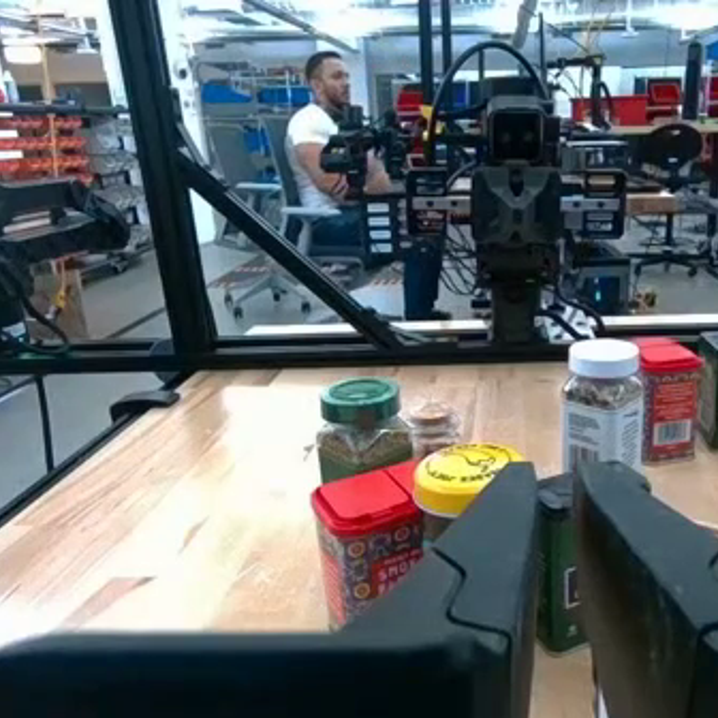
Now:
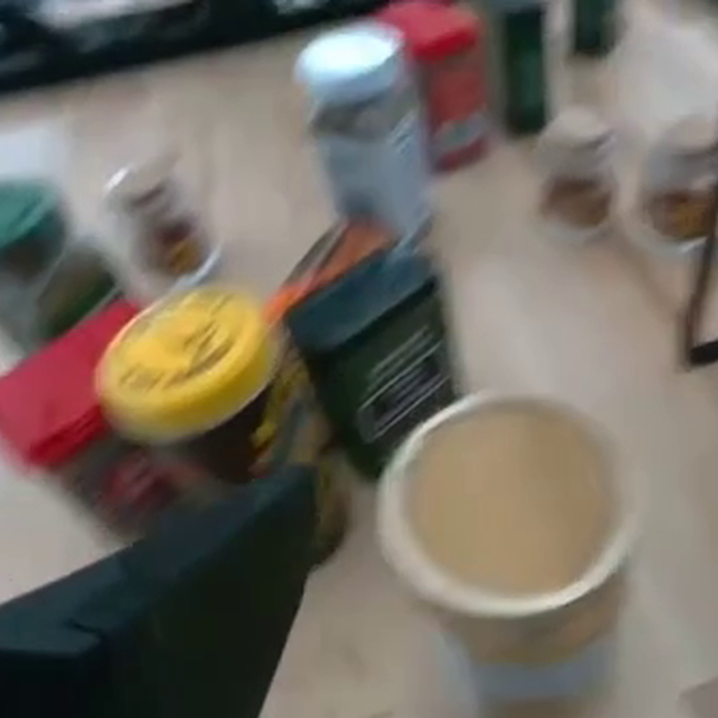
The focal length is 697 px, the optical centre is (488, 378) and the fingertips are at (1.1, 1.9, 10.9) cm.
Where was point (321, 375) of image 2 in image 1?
[546, 528]
